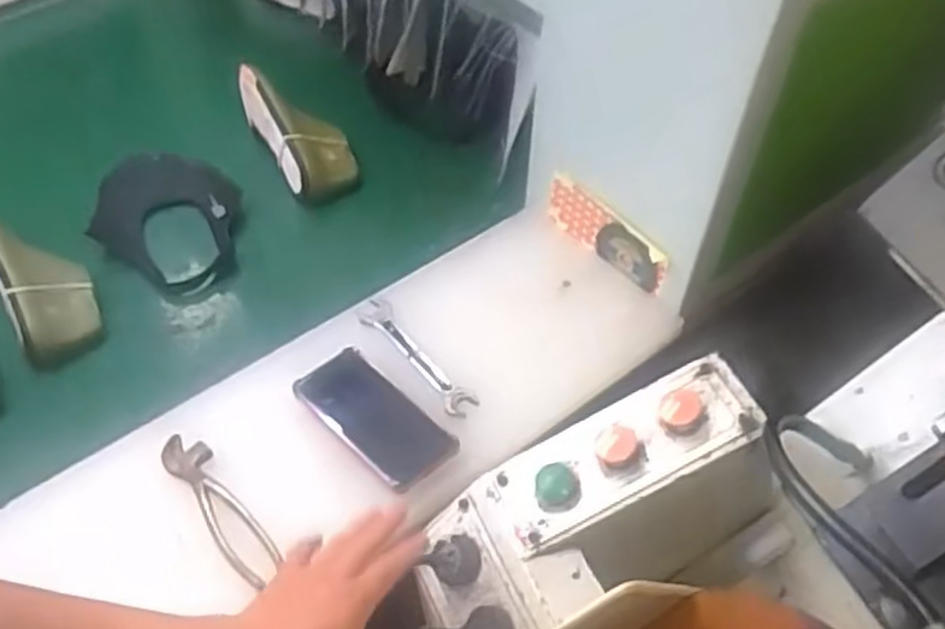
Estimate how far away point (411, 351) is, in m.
0.872
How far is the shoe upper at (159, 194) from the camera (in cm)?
104.9
